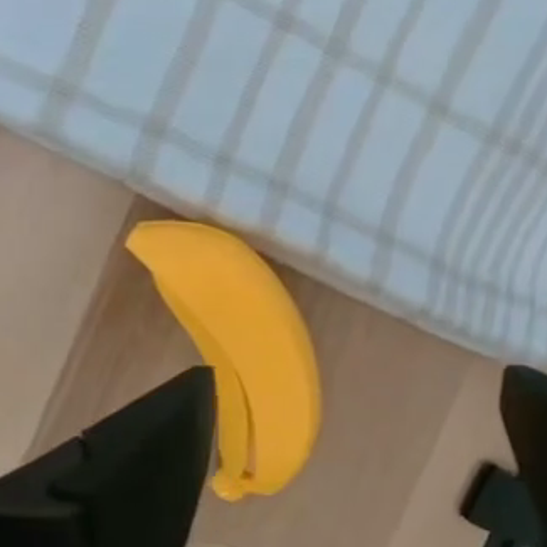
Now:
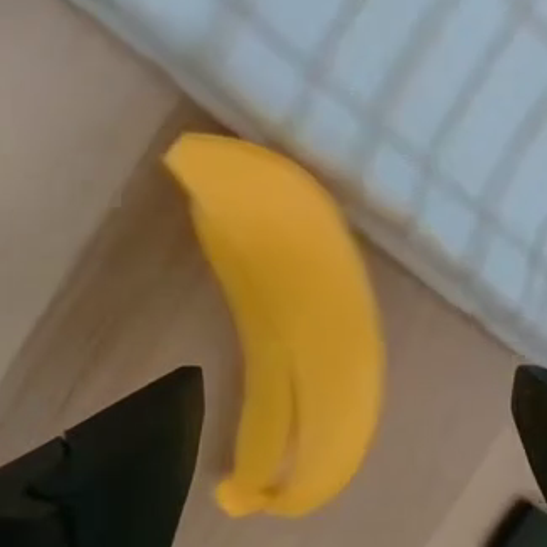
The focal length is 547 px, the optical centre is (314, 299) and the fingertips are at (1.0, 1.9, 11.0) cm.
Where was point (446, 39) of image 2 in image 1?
[326, 113]
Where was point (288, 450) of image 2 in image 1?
[250, 444]
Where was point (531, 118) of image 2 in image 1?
[409, 157]
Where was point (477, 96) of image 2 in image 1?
[360, 150]
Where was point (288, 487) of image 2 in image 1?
[256, 470]
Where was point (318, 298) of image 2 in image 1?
[253, 325]
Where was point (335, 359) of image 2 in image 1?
[276, 367]
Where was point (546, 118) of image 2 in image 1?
[423, 154]
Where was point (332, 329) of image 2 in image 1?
[268, 346]
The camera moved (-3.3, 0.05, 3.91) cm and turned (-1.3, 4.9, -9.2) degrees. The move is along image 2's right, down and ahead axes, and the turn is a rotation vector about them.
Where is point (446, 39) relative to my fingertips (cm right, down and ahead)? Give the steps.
Same point in image 1: (326, 113)
Lens distortion: small
Without the rotation = (326, 113) rotated by (1.3, -4.9, 9.2) degrees = (310, 100)
Disparity in x = 310 - 446 = -136 px
Pixels from centre = 310 - 314 = -4 px
Depth = (focal length * move right - pixels from centre * move ahead) / disparity = (547 * (-3.3) - (-4) * 3.91) / (-136) = (-1805.1 - (-15.64)) / (-136) = -1789.46 / (-136) = 13.2 cm
Right of the camera = (x - centre x) * depth / focal length = (446 - 314) * 13.2 / 547 = 3.2 cm
Down from the camera = (y - centre y) * depth / focal length = (39 - 299) * 13.2 / 547 = -6.3 cm
From the fingertips = (right, down, depth) - fingertips = (3.2, -6.3, 13.2) - (1.0, 1.9, 11.0) = (2.2, -8.2, 2.2) cm
Would closing now pinch that exact spot? no
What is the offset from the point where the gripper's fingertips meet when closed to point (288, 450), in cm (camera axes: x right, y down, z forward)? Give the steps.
Same point in image 1: (250, 444)
Lens distortion: small
Without the rotation = (250, 444) rotated by (1.3, -4.9, 9.2) degrees = (181, 417)
Disparity in x = 181 - 288 = -107 px
Pixels from centre = 181 - 314 = -133 px
Depth = (focal length * move right - pixels from centre * move ahead) / disparity = (547 * (-3.3) - (-133) * 3.91) / (-107) = (-1805.1 - (-520.03)) / (-107) = -1285.07 / (-107) = 12.0 cm
Right of the camera = (x - centre x) * depth / focal length = (288 - 314) * 12.0 / 547 = -0.6 cm
Down from the camera = (y - centre y) * depth / focal length = (450 - 299) * 12.0 / 547 = 3.3 cm
From the fingertips = (right, down, depth) - fingertips = (-0.6, 3.3, 12.0) - (1.0, 1.9, 11.0) = (-1.6, 1.4, 1.0) cm
Would closing now pinch that exact spot? maybe
